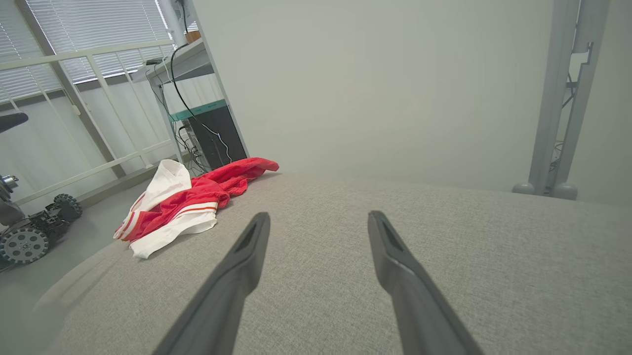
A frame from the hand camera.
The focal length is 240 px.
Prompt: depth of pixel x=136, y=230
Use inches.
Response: about 15.5 inches

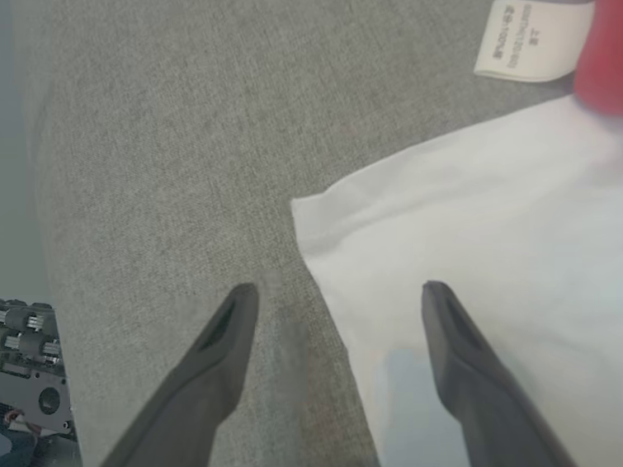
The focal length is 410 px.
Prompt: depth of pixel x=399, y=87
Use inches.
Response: about 5.1 inches

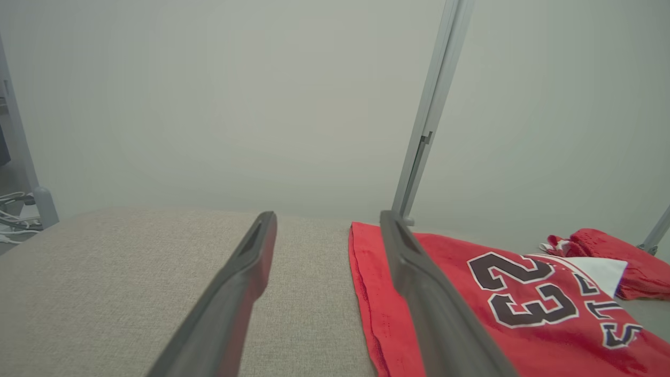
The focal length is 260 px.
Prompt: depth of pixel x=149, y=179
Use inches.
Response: about 26.6 inches

